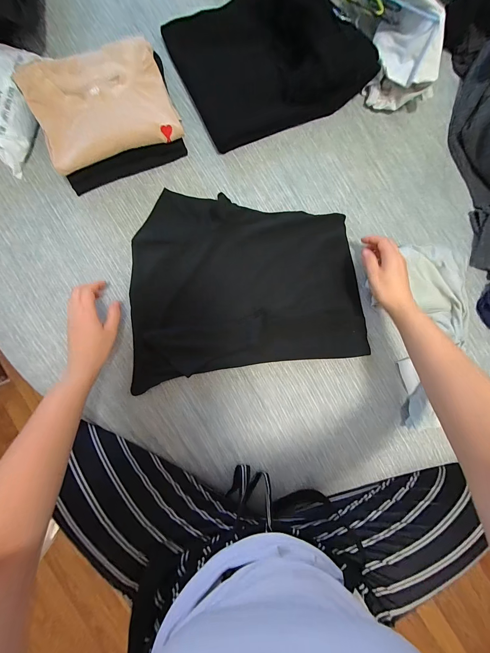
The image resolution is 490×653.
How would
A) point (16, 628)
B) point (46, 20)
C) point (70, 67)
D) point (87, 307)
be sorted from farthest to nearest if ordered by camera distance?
1. point (46, 20)
2. point (70, 67)
3. point (87, 307)
4. point (16, 628)

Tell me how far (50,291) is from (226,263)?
0.320 metres

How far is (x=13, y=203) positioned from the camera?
485 millimetres

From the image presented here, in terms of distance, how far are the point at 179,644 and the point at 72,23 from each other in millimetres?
925

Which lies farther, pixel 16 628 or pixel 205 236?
pixel 205 236

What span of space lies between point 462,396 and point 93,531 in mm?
545

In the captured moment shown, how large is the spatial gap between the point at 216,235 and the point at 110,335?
25.1cm

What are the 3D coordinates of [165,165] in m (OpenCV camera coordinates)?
(-0.150, -0.307, 0.508)

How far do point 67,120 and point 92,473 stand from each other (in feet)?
1.884

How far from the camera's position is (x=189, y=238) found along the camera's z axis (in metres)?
0.485

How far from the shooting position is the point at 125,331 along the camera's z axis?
19.12 inches

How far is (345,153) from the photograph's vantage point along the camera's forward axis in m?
0.523

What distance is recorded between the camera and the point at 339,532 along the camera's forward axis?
44.6 cm

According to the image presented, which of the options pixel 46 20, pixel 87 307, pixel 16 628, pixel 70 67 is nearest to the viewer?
pixel 16 628

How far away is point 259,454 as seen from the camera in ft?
1.628

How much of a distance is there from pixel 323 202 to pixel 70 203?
474 mm

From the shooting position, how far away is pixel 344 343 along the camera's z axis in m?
0.490

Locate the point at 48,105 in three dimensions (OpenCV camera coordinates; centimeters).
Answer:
(-31.8, -35.8, 43.3)

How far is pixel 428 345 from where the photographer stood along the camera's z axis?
0.354 meters

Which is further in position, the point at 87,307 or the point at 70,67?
the point at 70,67

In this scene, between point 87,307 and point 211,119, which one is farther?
point 211,119

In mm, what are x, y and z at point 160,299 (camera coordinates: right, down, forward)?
(-151, -49, 474)

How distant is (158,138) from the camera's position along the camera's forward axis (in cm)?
45.5
